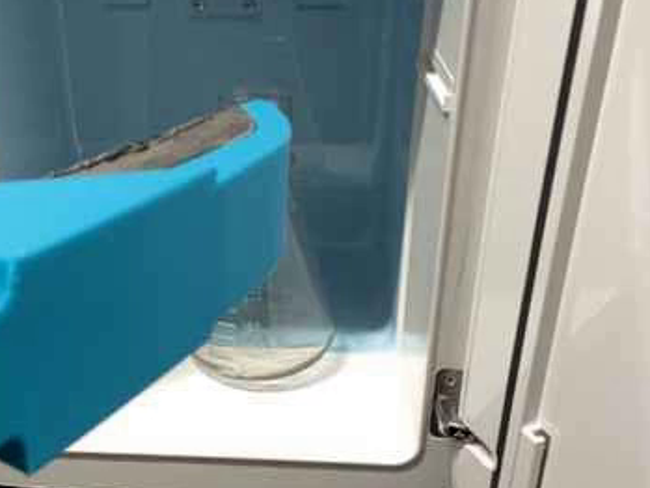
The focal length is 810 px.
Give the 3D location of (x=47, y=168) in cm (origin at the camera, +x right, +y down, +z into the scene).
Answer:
(-14.6, -4.0, 41.6)

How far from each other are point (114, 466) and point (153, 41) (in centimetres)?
21.1

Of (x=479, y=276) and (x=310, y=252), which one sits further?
(x=310, y=252)

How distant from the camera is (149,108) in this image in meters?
0.421

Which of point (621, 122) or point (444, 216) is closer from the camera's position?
point (621, 122)

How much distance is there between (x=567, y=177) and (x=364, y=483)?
0.587ft

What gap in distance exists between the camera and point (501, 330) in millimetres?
320

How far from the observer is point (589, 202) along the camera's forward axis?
0.273 m

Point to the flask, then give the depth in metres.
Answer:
[267, 347], 0.445 metres

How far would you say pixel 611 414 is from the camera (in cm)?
27.7

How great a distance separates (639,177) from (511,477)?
0.135 m

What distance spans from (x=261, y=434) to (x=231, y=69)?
185 mm

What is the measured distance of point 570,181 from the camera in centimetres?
27.3

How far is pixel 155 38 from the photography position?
1.335ft

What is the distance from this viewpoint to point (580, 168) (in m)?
0.271

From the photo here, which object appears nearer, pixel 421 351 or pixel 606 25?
pixel 606 25

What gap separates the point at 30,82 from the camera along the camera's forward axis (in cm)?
39.8

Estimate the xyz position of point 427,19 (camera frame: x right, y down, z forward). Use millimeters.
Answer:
(47, -104, 387)
